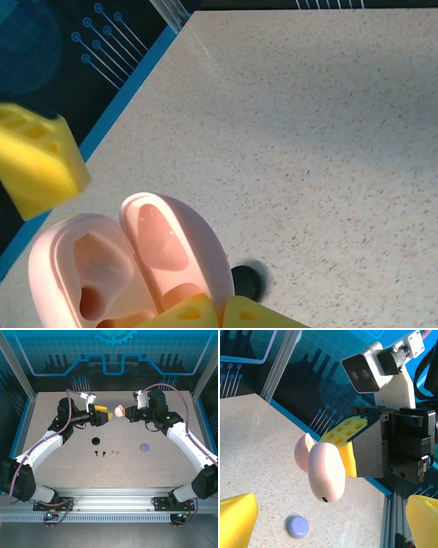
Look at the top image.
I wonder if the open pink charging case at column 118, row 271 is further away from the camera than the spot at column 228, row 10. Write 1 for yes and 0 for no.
0
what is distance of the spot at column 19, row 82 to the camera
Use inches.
Along the camera's viewing axis, the spot at column 19, row 82 is 25.7 inches out.
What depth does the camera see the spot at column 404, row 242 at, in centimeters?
From the lens, the spot at column 404, row 242 is about 34.1 centimeters away.
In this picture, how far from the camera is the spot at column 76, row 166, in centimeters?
The camera is separated from the spot at column 76, row 166 by 13.9 centimeters.
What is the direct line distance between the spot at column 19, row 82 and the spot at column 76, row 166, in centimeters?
Measured in 3D, the distance from the spot at column 19, row 82 to the spot at column 76, row 166 is 61.7 centimeters.
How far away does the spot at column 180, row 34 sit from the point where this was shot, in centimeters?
In camera coordinates, the spot at column 180, row 34 has a depth of 76.0 centimeters.
